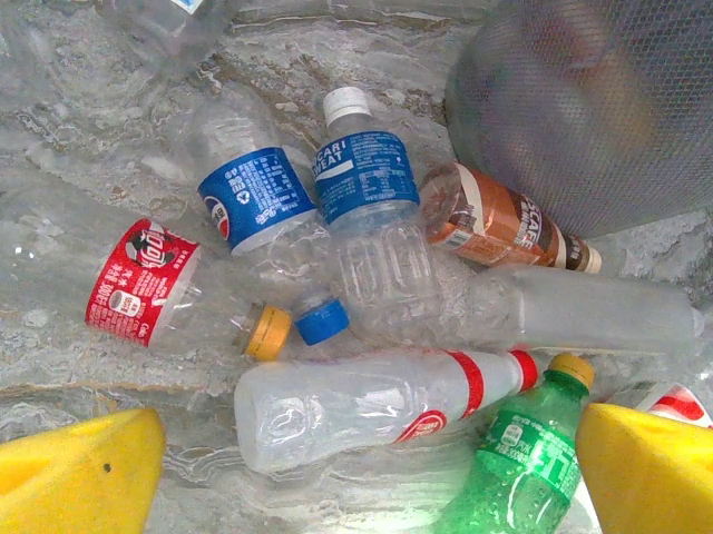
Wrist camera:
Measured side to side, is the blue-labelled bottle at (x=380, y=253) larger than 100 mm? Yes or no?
no
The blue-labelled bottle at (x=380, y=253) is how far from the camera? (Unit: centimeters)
I'd say 25.7 cm.
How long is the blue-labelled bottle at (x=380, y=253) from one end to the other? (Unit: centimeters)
Somewhere around 17.0 cm.
